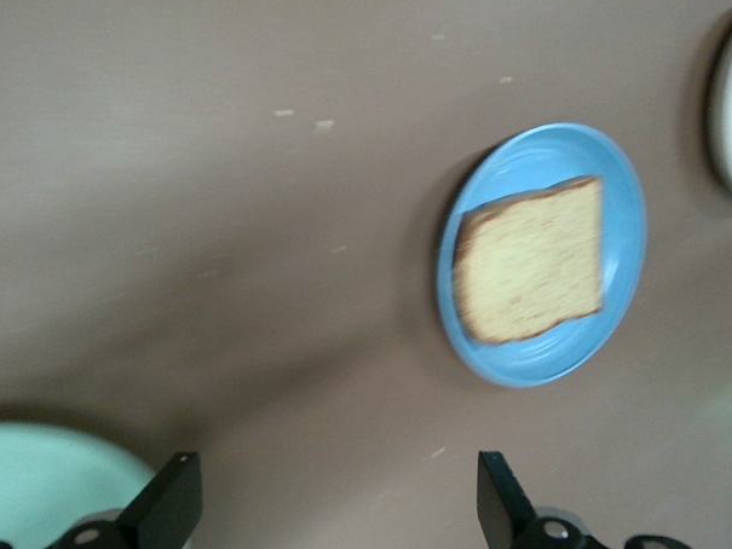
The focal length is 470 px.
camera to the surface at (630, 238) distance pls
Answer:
Its depth is about 15.6in.
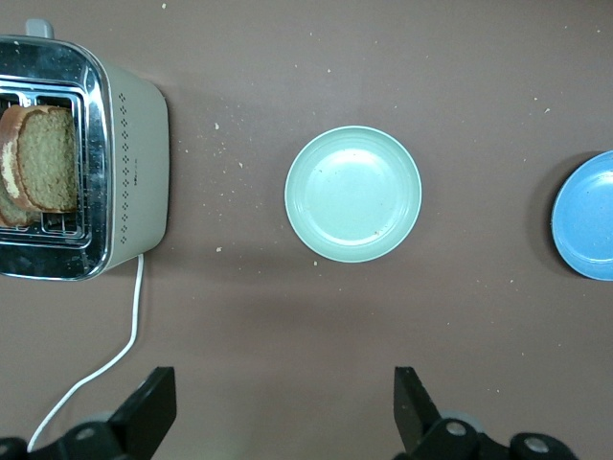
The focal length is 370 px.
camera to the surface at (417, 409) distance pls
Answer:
Its depth is about 4.6in.
